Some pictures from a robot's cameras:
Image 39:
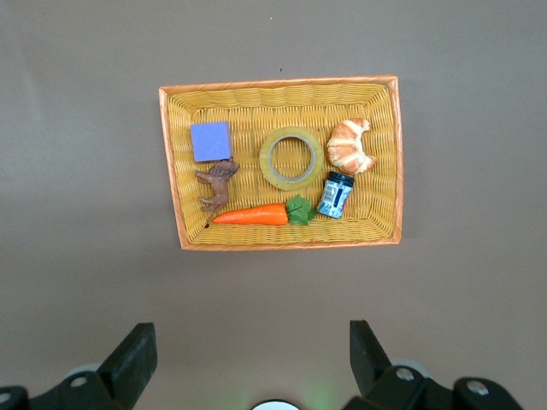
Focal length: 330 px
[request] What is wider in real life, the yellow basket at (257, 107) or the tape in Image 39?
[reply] The yellow basket.
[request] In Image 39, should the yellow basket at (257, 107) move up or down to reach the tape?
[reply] Down.
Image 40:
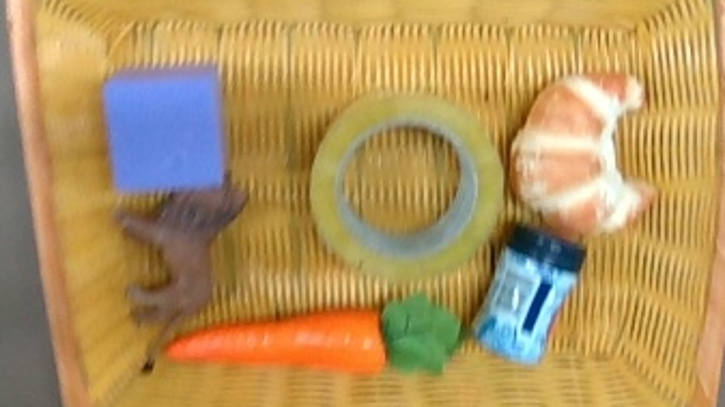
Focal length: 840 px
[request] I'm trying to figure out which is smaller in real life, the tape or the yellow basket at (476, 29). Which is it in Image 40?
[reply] The tape.
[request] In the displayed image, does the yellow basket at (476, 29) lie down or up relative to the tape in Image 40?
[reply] Up.
